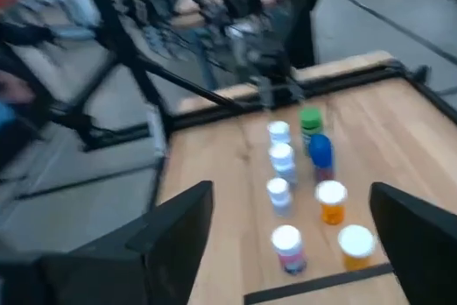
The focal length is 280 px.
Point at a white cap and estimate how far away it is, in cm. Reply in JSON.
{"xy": [357, 240], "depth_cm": 38.0}
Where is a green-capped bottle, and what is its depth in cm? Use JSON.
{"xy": [310, 113], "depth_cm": 57.1}
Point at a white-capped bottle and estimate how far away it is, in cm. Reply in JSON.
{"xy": [277, 185], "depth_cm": 47.9}
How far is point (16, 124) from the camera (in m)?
2.329
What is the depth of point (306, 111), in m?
0.581
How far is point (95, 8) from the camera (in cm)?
61.4
